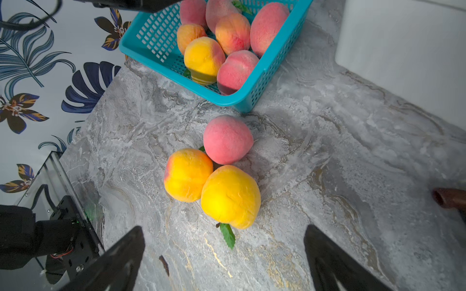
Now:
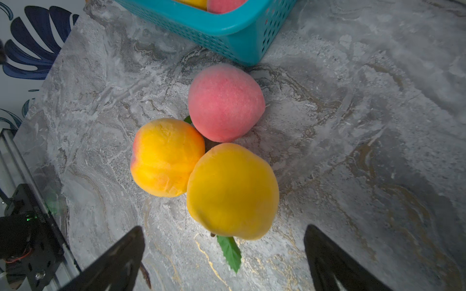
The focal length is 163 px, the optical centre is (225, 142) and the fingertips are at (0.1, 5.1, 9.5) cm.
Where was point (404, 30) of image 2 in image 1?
[341, 95]
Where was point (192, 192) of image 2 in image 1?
[204, 196]
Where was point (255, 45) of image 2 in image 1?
[247, 104]
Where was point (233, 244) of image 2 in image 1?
[230, 230]
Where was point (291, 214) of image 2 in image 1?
[271, 216]
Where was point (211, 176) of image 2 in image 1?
[217, 185]
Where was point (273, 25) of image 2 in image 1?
[259, 89]
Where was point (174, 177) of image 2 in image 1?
[193, 187]
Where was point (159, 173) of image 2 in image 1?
[183, 184]
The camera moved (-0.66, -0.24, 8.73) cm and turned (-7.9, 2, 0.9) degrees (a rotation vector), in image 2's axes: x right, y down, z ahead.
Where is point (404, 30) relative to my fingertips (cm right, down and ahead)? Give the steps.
In image 1: (341, 95)
Lens distortion: small
Corrected for the turn = (341, 95) rotated by (7.9, -2, -0.9) degrees = (337, 69)
Parallax in x = 337 − 404 = -67 px
Pixels from centre = 337 − 225 = 112 px
Depth = (focal length × move right − pixels from centre × move ahead) / parallax = (163 × (-0.66) − 112 × 8.73) / (-67) = (-107.58 − 977.76) / (-67) = -1085.34 / (-67) = 16.2 cm
Right of the camera ≈ 17.9 cm
Down from the camera ≈ -10.3 cm
Offset = (right, down, depth) − fingertips = (17.9, -10.3, 16.2) − (0.1, 5.1, 9.5) = (17.8, -15.4, 6.7) cm
If I closed now, would that point be between the fingertips? no
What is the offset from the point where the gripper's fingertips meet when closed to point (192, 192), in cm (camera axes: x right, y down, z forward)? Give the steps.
In image 1: (204, 196)
Lens distortion: small, but non-square pixels can throw off triangulation
Depth ≈ 13.6 cm
Right of the camera ≈ -2.8 cm
Down from the camera ≈ 3.9 cm
Offset = (right, down, depth) − fingertips = (-2.8, 3.9, 13.6) − (0.1, 5.1, 9.5) = (-2.9, -1.2, 4.1) cm
If I closed now, would that point be between the fingertips? no
